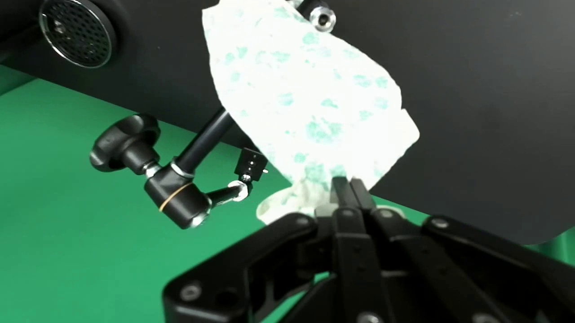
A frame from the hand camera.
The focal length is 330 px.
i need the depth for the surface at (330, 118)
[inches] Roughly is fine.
approximately 7 in

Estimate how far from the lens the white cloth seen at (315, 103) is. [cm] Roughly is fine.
approximately 18 cm

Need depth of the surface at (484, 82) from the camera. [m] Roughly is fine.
approximately 0.44 m

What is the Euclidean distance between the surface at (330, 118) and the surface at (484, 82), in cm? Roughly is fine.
approximately 36 cm

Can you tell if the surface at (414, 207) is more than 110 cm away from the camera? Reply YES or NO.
NO

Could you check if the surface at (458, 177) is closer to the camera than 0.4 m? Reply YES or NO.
NO

